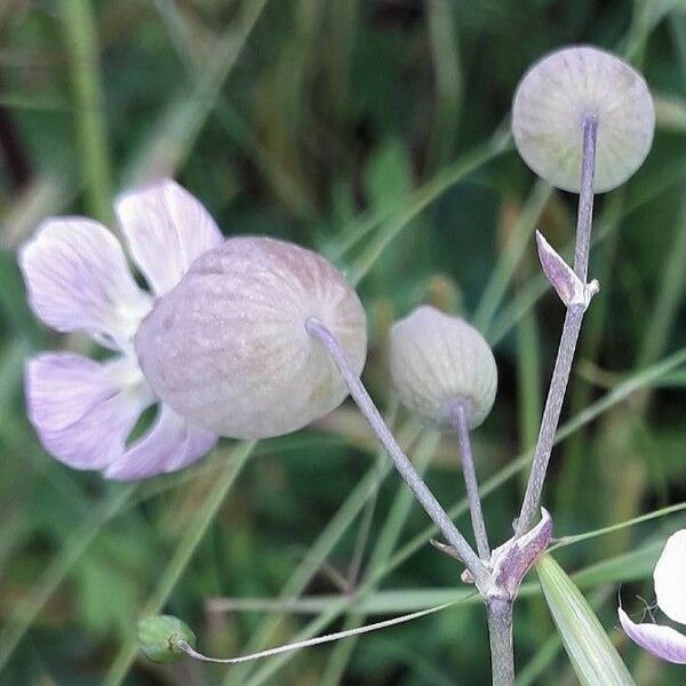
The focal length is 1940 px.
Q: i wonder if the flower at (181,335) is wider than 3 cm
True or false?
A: false
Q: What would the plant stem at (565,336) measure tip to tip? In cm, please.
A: 2.1 cm
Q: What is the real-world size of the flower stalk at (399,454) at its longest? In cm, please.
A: 1.7 cm
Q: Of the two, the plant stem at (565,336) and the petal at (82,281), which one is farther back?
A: the petal
